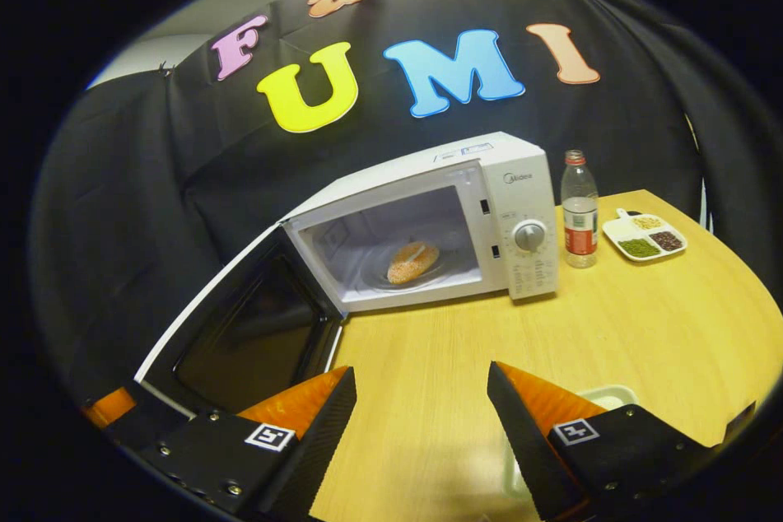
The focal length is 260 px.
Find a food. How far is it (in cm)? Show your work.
Pixel: (412, 262)
Endpoints: (390, 283), (428, 245)
Size in pixels = √((428 - 390)² + (283 - 245)²) = 54 px
Actual size ≈ 10.1 cm
Depth = focal length × actual size / size in pixels = 260 × 10.1 / 54 = 48.6 cm
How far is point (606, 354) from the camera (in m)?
0.253
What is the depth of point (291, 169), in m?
0.698
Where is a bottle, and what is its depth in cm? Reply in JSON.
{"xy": [580, 208], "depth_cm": 35.3}
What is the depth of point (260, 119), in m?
0.590
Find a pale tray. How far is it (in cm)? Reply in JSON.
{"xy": [605, 396], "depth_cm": 20.2}
